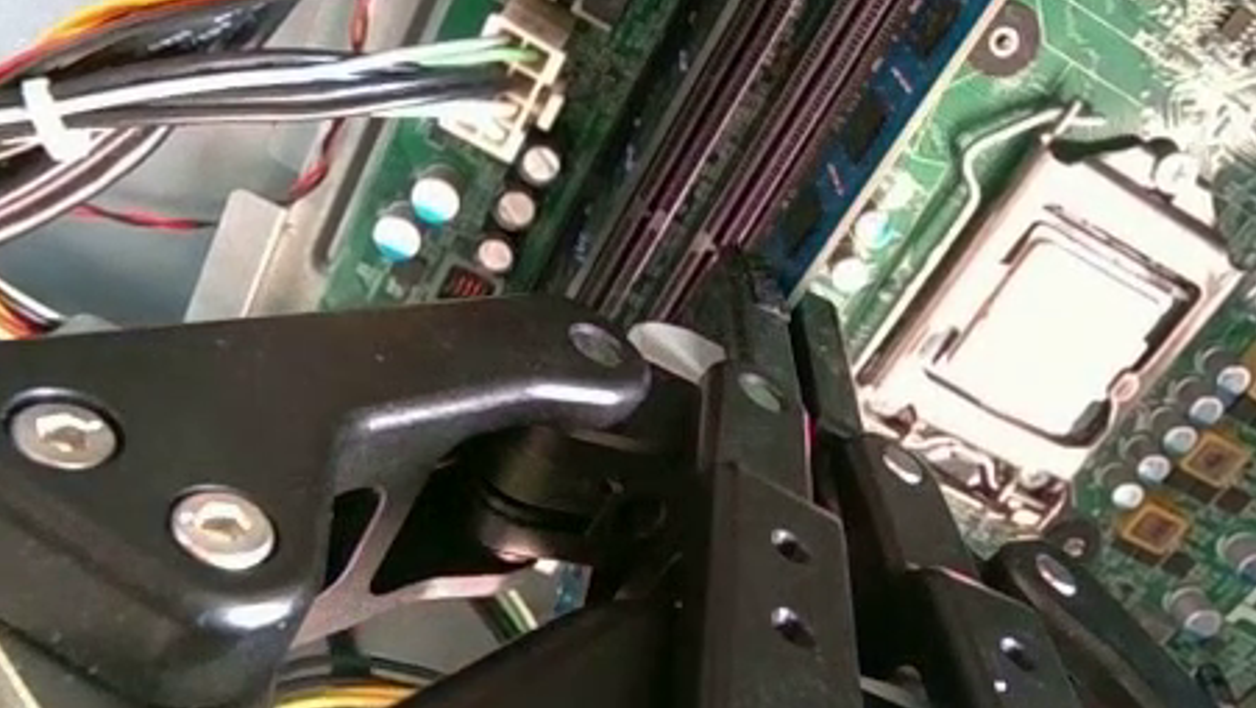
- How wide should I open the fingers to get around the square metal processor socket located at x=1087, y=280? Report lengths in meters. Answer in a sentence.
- The square metal processor socket located at x=1087, y=280 is approximately 0.056 meters in width.
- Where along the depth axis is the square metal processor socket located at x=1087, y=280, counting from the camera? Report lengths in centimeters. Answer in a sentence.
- From where the picture was taken, the square metal processor socket located at x=1087, y=280 is about 19.2 centimeters away.
